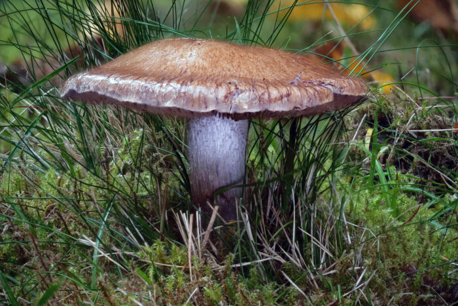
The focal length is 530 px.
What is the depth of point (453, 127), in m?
0.290
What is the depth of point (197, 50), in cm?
19.4
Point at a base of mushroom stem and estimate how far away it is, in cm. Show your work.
Position in the image: (216, 163)
Edges: (215, 116), (224, 219)
Size in the image = sqrt((224 - 215)**2 + (219 - 116)**2) = 103 px
Physical size ~ 4.5 cm
Distance from the camera = focal length * physical size / size in the image = 530 * 4.5 / 103 = 23.2 cm
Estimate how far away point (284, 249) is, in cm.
22.0
